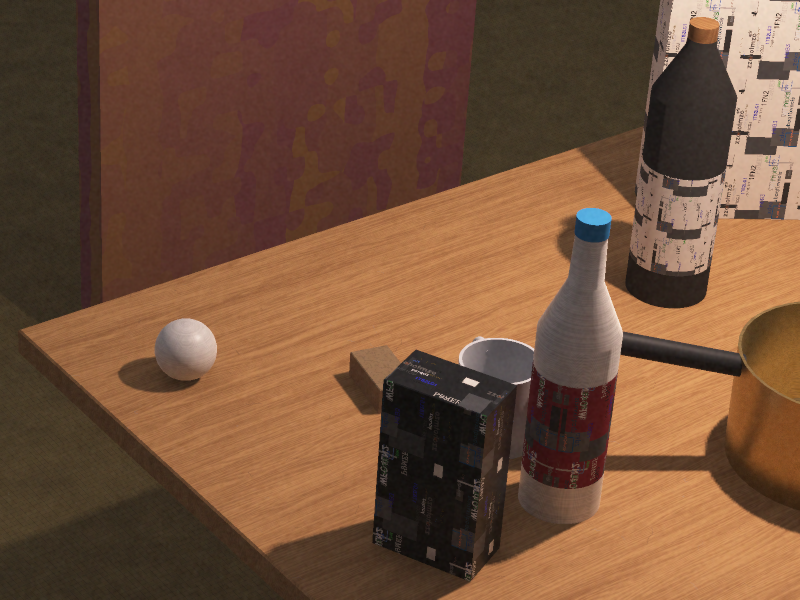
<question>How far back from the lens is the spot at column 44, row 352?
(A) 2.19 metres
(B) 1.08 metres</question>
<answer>A</answer>
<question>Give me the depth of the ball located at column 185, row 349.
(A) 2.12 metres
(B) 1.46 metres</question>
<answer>A</answer>
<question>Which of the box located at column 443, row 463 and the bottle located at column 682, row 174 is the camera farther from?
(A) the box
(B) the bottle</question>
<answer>B</answer>
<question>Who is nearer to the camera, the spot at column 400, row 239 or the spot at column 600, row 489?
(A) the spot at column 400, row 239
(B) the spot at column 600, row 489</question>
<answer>B</answer>
